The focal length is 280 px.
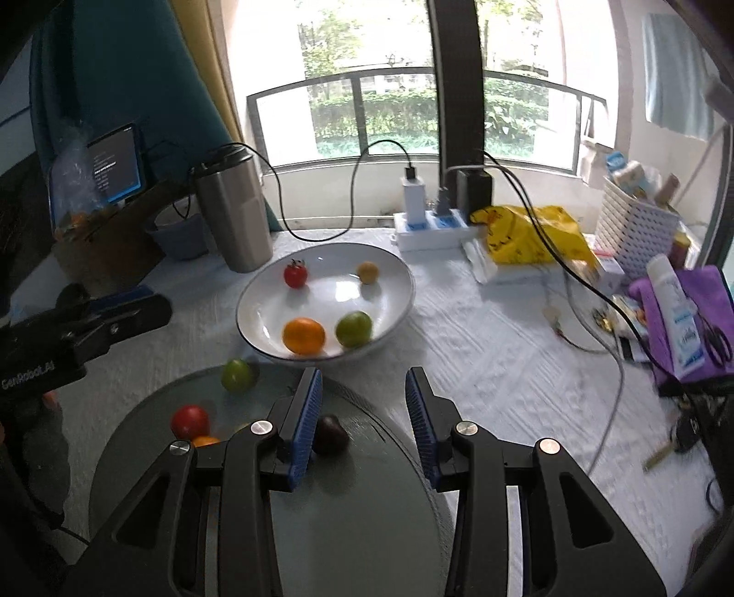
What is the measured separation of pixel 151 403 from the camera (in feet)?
0.681

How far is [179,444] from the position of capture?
6.1 cm

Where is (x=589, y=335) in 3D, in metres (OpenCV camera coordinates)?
(0.220, 0.034, 0.209)

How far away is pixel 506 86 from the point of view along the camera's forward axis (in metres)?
1.219

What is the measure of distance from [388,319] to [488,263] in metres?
0.134

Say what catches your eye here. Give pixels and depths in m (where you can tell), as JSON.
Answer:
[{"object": "white-clothed table", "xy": [482, 368], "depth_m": 0.212}, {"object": "small yellow-brown fruit", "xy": [368, 272], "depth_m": 0.297}, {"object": "orange fruit", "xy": [304, 336], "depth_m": 0.225}, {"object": "dark purple fruit", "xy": [330, 434], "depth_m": 0.163}, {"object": "white plate", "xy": [390, 267], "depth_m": 0.301}, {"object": "grey glass plate", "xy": [349, 528]}]

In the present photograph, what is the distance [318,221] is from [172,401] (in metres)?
1.964

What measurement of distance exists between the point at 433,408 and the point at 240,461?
64 millimetres

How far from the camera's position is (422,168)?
164.1 cm

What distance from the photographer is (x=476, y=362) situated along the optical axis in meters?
0.218

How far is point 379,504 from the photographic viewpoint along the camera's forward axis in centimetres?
14.1

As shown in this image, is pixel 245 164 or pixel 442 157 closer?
pixel 245 164

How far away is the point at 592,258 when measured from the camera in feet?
0.804

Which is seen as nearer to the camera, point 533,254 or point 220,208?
point 533,254

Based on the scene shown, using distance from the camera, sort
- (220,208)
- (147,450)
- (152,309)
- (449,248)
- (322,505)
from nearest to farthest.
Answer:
(152,309) < (322,505) < (147,450) < (220,208) < (449,248)

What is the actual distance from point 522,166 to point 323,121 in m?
1.377

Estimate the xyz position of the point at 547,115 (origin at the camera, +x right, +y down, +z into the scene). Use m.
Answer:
(1.244, -1.246, 1.291)

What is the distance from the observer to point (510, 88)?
1.228 m
